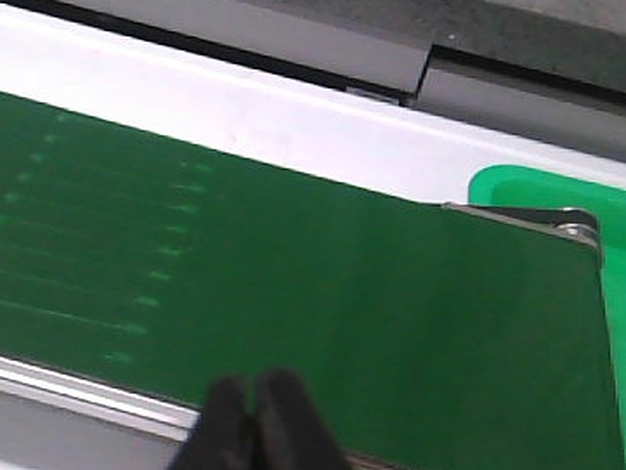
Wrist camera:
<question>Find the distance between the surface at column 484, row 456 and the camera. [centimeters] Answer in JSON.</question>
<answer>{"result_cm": 31.7}</answer>
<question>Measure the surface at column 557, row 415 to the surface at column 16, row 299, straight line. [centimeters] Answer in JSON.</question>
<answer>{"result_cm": 21.2}</answer>
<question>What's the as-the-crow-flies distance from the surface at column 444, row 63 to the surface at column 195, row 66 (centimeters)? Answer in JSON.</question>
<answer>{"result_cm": 17.0}</answer>
